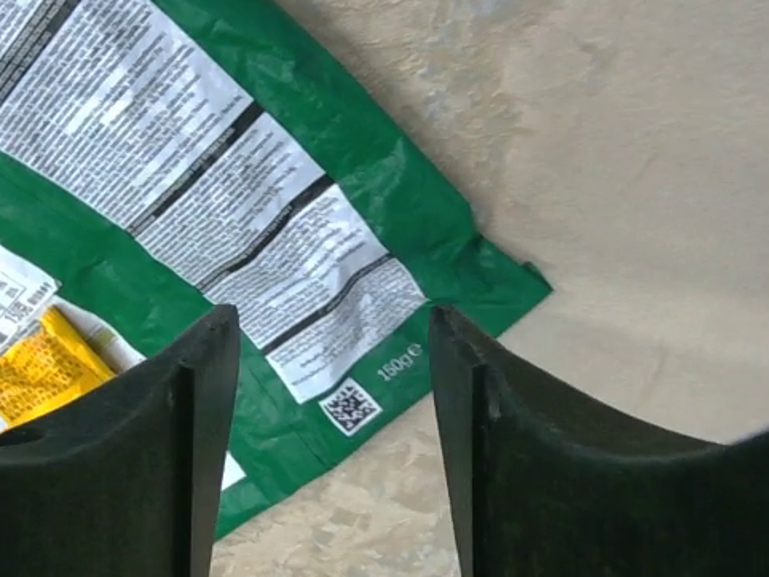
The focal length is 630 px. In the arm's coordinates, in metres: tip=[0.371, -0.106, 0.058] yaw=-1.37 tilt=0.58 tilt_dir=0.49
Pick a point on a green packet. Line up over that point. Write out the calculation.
Green packet: at (69, 112)
Spot straight below the gripper: (352, 272)
Gap right in the picture ≈ -0.074 m
Gap up in the picture ≈ 0.045 m
Picture right, in the arm's axes = (cos(yaw), sin(yaw)) = (cos(-1.37), sin(-1.37)) = (0.199, -0.980)
Picture up, in the arm's axes = (-sin(yaw), cos(yaw)) = (0.980, 0.199)
Move = gap right × picture right + gap up × picture up = -0.074 × (0.199, -0.980) + 0.045 × (0.980, 0.199) = (0.029, 0.081) m
Goal = tip + move = (0.371, -0.106) + (0.029, 0.081) = (0.400, -0.025) m
Distance to move = √(0.029² + 0.081²) = 0.086 m
Lined up to begin with (within 0.02 m)? 0.086 ≥ 0.02, so no
